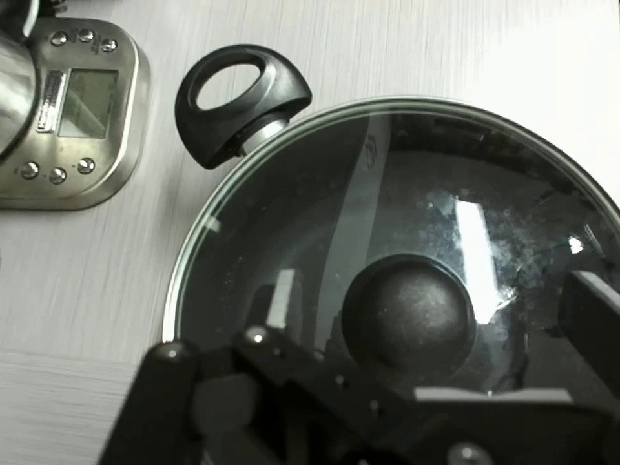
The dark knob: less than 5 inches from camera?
No.
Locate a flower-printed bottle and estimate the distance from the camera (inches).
I can't spot any flower-printed bottle.
